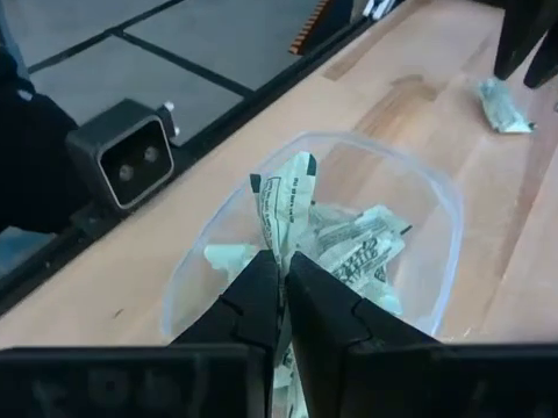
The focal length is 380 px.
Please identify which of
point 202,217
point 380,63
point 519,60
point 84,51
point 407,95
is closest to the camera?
point 202,217

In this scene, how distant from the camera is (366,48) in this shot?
0.358 metres

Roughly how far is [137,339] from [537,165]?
0.904 feet

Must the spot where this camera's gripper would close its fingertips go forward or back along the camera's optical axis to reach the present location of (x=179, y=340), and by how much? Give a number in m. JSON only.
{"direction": "back", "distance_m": 0.050}

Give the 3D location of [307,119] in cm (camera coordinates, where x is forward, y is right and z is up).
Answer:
(28.5, 2.1, 6.7)

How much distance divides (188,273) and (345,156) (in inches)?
5.24

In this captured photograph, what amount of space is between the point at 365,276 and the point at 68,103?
1.705 meters

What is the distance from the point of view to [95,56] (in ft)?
5.821

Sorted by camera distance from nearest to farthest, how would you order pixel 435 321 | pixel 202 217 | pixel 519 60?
pixel 435 321 → pixel 202 217 → pixel 519 60

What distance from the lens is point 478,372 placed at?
0.118 feet

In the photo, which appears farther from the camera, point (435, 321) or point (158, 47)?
point (158, 47)

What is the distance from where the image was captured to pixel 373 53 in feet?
1.151

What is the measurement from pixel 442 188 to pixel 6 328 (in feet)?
0.841

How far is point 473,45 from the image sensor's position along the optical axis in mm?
372

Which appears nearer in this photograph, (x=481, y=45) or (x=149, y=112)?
(x=149, y=112)

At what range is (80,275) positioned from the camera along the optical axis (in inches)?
7.53

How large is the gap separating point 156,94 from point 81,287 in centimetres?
157.7

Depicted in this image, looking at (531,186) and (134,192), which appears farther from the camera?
(531,186)

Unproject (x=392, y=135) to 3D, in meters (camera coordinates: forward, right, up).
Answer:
(0.280, 0.081, 0.053)

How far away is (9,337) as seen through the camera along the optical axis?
0.553 feet

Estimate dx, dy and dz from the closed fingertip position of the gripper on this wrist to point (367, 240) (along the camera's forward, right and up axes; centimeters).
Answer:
(7.6, 4.0, 0.3)

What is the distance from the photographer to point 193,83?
1.672 m

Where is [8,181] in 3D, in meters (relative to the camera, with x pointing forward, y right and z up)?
(0.518, -0.392, 0.040)

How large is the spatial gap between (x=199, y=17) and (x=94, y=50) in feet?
1.984

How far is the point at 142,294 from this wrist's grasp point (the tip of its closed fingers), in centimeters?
10.9

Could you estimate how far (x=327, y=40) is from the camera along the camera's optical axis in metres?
0.361

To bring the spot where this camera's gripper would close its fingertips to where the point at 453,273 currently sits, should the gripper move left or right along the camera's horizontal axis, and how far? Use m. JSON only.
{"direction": "right", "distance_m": 0.091}
